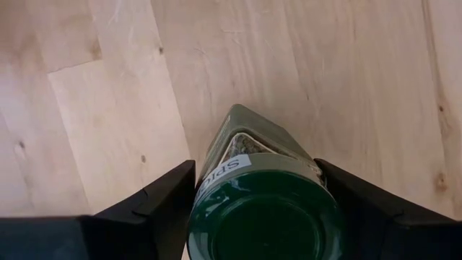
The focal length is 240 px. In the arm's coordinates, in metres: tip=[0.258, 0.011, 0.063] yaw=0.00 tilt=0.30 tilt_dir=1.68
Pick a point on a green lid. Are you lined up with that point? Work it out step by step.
Green lid: pixel (263, 209)
Going straight down, the gripper lands at: (254, 173)
Gap right in the picture ≈ 0.000 m
Gap up in the picture ≈ 0.001 m
Picture right, in the arm's axes = (cos(yaw), sin(yaw)) = (cos(0.00), sin(0.00)) = (1.000, 0.000)
Picture up, in the arm's axes = (-sin(yaw), cos(yaw)) = (0.000, 1.000)
Move = gap right × picture right + gap up × picture up = 0.000 × (1.000, 0.000) + 0.001 × (0.000, 1.000) = (0.000, 0.001) m
Goal = tip + move = (0.258, 0.011) + (0.000, 0.001) = (0.258, 0.012) m
Length of the move = √(0.000² + 0.001²) = 0.001 m
Lined up (within 0.02 m)? 0.001 < 0.02, so yes
